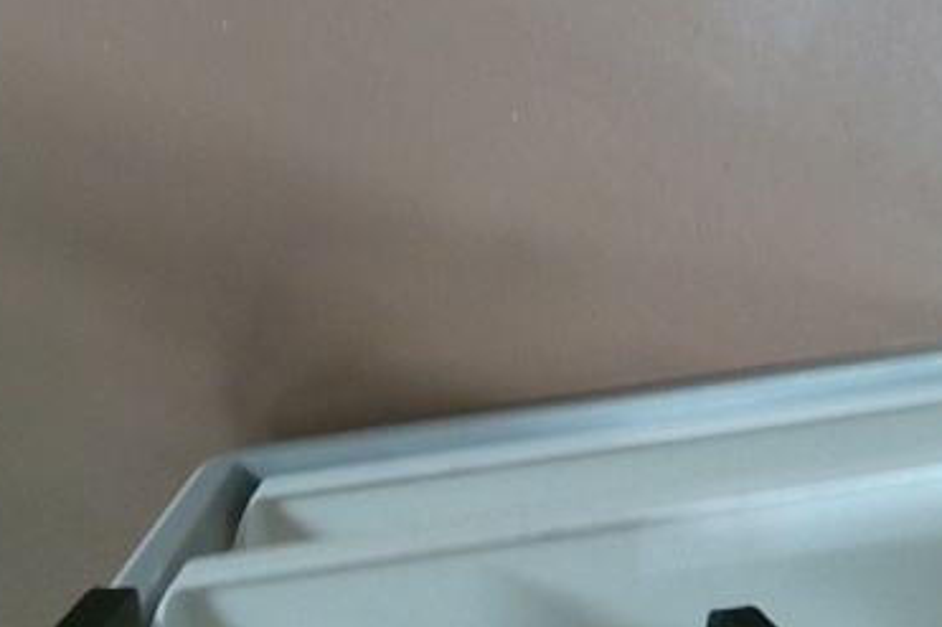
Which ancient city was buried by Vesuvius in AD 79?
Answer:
Pompeii
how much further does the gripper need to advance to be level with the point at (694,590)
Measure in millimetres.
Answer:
71 millimetres.
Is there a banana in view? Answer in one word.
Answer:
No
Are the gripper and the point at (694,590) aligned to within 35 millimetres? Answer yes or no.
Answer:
No.
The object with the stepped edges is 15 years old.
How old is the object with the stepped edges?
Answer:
It is 15 years old.
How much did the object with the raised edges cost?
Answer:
I can't tell its cost from the photo.
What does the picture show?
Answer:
A pale, whitish object with stepped, raised edges against a plain brownish surface, with two dark gripper tips at the bottom edge.
